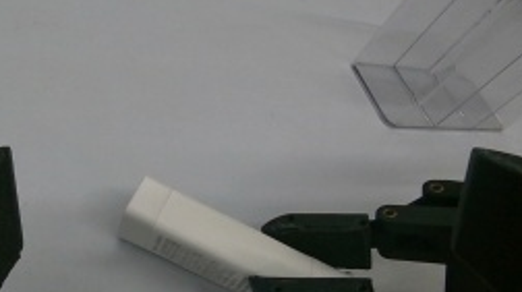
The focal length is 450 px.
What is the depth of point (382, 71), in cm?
30.2
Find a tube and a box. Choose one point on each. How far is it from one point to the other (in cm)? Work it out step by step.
Tube: at (204, 245), depth: about 16.6 cm
Box: at (475, 46), depth: about 25.1 cm
Gap across the image: about 17.9 cm
Depth gap = 25.1 - 16.6 = 8.5 cm
Total distance = sqrt(gap across the image^2 + depth gap^2) = sqrt(17.9^2 + 8.5^2) = 19.8 cm
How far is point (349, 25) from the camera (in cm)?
34.9
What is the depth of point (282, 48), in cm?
29.6
